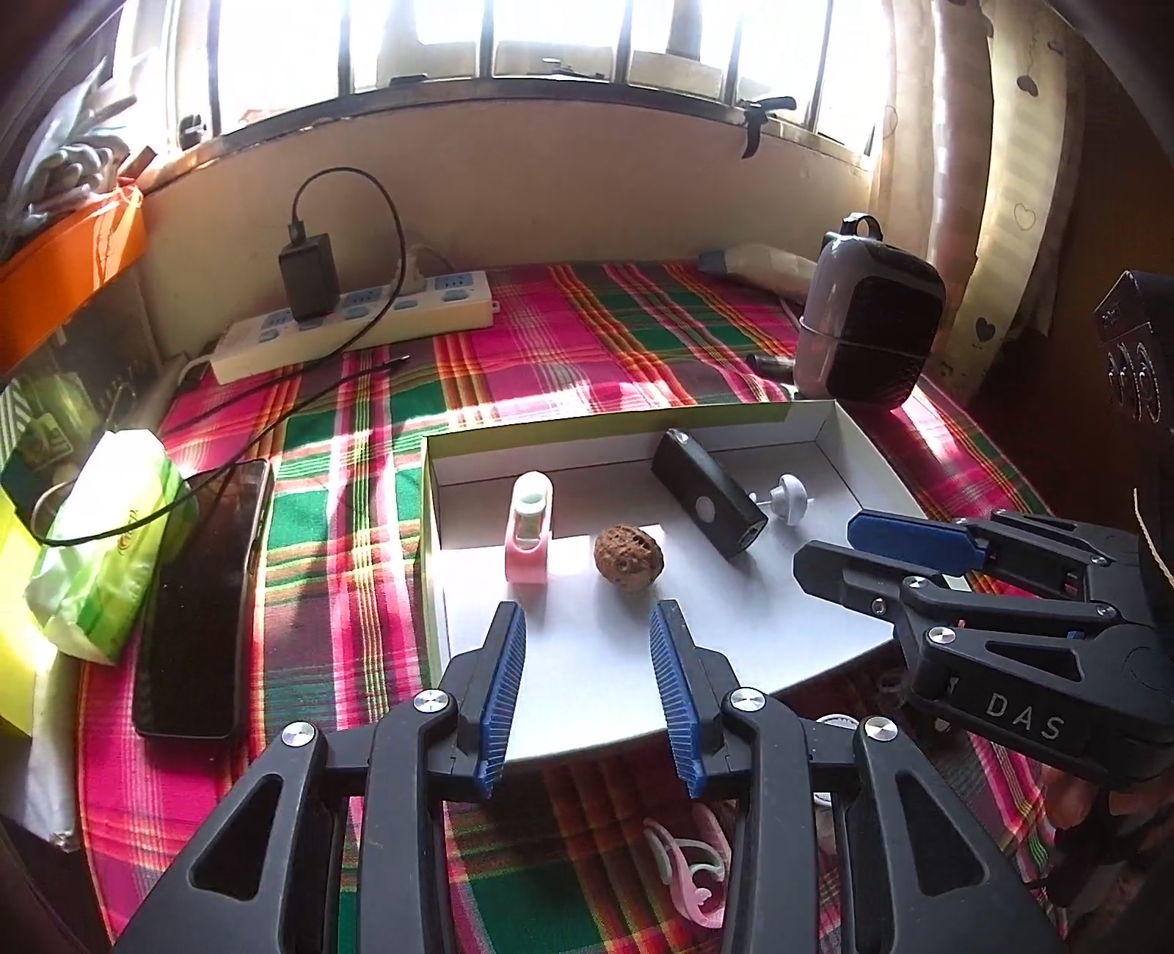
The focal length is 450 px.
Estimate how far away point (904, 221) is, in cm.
37.2
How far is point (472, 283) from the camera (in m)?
0.350
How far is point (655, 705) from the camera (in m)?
0.160
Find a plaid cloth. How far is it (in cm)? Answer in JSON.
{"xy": [353, 588], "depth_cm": 18.3}
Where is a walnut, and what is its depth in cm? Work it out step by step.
Position in the image: (629, 555)
Opposite edges: (602, 531), (653, 582)
Size in the image = sqrt((653 - 602)^2 + (582 - 531)^2) = 72 px
Actual size ≈ 3.0 cm
Depth = focal length * actual size / size in the image = 450 * 3.0 / 72 = 18.8 cm
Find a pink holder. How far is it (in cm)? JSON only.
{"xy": [529, 540], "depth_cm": 18.4}
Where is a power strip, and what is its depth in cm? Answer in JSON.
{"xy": [353, 323], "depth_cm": 30.5}
